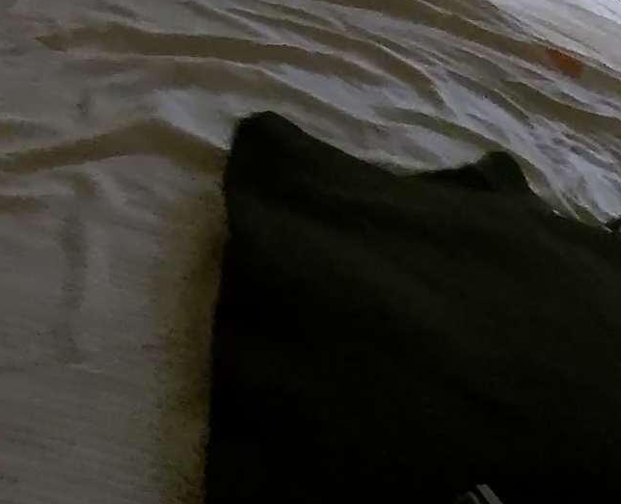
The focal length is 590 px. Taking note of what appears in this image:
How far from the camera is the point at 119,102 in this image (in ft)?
0.987

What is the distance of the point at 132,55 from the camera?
344 mm

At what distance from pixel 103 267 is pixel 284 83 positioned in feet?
0.621

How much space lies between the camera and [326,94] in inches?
14.43

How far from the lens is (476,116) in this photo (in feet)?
1.355

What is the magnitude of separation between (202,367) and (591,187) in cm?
32.9

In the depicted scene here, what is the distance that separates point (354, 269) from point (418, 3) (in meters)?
0.394

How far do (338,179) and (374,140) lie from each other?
8.9cm

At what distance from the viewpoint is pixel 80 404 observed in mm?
171

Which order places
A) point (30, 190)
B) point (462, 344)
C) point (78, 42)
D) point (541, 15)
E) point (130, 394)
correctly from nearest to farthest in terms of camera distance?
1. point (130, 394)
2. point (462, 344)
3. point (30, 190)
4. point (78, 42)
5. point (541, 15)

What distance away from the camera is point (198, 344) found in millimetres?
203

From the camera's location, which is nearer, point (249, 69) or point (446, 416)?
point (446, 416)

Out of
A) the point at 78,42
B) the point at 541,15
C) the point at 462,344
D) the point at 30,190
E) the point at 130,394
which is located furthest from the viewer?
the point at 541,15

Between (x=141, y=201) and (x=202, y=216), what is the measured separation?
0.089 ft

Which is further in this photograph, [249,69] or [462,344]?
[249,69]

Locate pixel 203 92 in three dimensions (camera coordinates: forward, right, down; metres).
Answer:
(0.332, -0.059, -0.094)

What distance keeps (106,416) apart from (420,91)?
32.7cm

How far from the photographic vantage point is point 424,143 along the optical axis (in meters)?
0.351

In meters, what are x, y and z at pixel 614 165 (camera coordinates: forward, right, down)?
(0.439, 0.251, -0.077)

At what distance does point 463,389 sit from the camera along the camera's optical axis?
0.191 meters

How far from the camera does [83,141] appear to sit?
26.6 cm

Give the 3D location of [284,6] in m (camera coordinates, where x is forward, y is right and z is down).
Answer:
(0.463, -0.014, -0.204)

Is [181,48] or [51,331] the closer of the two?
[51,331]
